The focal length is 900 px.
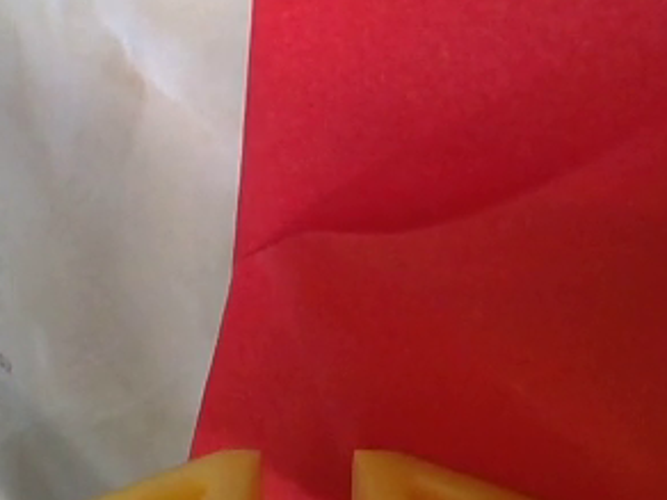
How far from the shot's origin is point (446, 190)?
7.7 cm

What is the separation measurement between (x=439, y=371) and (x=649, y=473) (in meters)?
0.019

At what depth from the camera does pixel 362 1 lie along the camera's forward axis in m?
0.077

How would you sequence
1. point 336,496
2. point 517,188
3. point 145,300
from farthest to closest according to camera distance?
point 145,300
point 336,496
point 517,188

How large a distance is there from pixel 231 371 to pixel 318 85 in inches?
1.50

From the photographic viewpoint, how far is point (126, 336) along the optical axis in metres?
0.128

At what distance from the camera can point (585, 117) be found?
66 mm

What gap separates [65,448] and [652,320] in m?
0.112

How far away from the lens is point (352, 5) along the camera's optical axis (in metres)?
0.078

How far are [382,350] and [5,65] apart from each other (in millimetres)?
80

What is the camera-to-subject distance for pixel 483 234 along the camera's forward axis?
0.249ft

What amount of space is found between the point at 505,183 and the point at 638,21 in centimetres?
1.7

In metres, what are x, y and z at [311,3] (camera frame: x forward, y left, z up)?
(0.081, 0.002, 0.023)

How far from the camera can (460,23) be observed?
7.1 cm

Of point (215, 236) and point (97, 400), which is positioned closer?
point (215, 236)

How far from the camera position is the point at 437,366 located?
0.083m

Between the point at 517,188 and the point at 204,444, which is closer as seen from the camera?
the point at 517,188

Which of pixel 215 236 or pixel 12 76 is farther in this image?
pixel 12 76

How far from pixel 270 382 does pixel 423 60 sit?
0.043 m

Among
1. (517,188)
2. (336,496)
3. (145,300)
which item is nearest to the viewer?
(517,188)

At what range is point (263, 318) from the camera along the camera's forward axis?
0.099 metres

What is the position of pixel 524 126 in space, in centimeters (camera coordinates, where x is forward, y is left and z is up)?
(7.0, -1.5, 1.0)

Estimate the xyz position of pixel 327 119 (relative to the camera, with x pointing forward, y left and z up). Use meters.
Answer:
(0.084, 0.001, 0.012)
